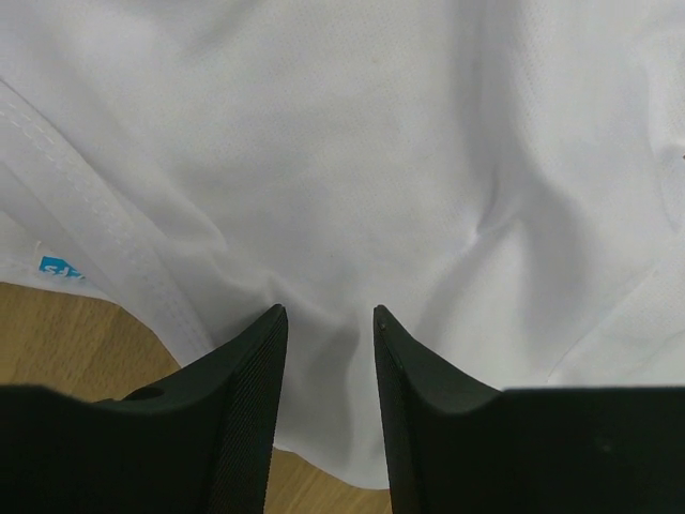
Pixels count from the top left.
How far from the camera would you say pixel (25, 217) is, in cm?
Roughly 12.7 cm.
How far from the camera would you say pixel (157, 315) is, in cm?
Roughly 14.4 cm.
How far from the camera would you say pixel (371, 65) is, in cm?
Roughly 13.8 cm.
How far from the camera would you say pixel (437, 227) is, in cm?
Roughly 16.4 cm.
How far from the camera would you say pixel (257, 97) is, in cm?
Roughly 13.5 cm.
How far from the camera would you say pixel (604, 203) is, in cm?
Roughly 16.7 cm.
